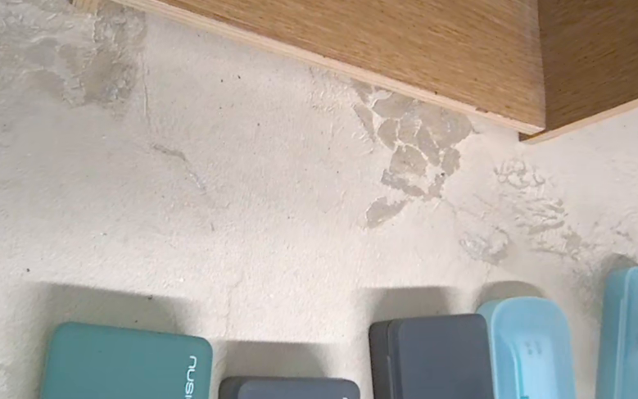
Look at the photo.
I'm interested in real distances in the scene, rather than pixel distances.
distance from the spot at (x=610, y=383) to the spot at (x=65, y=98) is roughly 39.4 cm
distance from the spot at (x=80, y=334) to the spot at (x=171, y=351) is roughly 3.7 cm
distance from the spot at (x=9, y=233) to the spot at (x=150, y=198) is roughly 6.2 cm
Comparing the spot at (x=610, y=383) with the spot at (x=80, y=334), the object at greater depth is the spot at (x=610, y=383).
